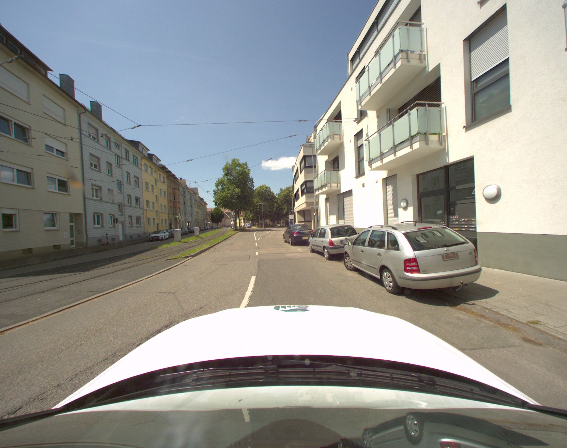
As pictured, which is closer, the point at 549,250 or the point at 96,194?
the point at 549,250

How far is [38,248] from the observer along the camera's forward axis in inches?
641

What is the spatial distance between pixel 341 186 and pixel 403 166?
635 cm

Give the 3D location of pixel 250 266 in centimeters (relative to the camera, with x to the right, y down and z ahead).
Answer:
(-122, 157, 809)

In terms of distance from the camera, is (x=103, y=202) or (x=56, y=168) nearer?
(x=56, y=168)

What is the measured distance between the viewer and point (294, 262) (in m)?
8.76

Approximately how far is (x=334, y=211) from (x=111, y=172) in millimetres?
27148

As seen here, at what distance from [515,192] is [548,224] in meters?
0.93

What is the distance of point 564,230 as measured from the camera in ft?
13.9

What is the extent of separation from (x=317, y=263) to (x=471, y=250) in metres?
5.13

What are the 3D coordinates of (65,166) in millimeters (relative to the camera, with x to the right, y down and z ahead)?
(-18863, -4921, 19239)

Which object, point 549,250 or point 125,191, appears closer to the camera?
point 549,250

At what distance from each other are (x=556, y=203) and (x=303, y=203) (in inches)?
916

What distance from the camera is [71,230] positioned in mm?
20810

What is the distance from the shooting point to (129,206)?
3089cm

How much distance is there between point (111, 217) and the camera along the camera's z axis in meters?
26.5

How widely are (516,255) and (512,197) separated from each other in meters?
1.39

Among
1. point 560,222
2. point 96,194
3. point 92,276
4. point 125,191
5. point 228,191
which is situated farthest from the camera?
point 228,191

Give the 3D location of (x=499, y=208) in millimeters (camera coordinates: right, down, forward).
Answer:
(5526, -387, 5382)

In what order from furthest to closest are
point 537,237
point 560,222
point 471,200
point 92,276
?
1. point 92,276
2. point 471,200
3. point 537,237
4. point 560,222

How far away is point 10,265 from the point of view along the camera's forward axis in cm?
1224

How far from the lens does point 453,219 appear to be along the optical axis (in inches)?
270

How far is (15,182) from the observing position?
14.9 meters
